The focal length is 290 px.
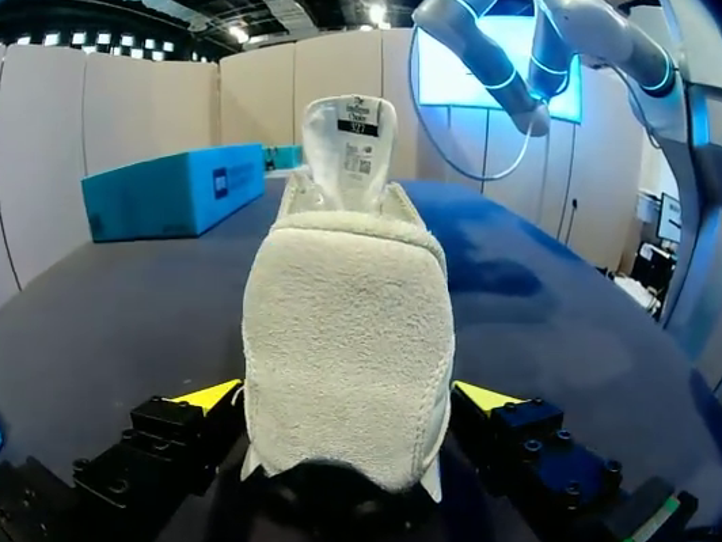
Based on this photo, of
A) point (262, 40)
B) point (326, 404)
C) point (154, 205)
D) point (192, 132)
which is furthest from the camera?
point (262, 40)

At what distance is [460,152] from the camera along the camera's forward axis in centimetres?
196.9

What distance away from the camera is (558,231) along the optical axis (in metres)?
2.041

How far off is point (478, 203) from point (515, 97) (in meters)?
0.298

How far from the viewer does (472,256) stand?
366mm

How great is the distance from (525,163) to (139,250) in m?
2.334

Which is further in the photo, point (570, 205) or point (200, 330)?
point (570, 205)

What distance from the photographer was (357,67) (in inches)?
74.52

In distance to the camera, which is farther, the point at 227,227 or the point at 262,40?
the point at 262,40

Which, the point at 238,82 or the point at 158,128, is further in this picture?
the point at 238,82

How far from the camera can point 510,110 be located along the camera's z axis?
54.2 centimetres

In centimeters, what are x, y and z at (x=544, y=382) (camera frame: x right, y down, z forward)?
(13.2, 7.8, 16.2)

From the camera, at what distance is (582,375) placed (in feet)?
0.531

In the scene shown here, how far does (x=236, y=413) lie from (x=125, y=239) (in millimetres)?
522

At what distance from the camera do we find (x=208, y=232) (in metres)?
0.431

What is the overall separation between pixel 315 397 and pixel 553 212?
8.472 feet

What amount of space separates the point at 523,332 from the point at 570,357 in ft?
0.166

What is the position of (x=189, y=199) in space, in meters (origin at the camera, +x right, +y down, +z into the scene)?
(-0.266, -0.114, 0.381)

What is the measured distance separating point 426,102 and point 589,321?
186.7 centimetres

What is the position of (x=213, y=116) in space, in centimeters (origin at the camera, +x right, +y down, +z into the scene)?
(-143.2, -154.2, 226.4)

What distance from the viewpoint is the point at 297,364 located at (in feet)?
0.208

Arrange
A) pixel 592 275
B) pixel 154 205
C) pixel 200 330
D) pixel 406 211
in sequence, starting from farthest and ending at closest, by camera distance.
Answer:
pixel 154 205 → pixel 592 275 → pixel 200 330 → pixel 406 211

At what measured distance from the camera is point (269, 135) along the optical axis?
2.325 m
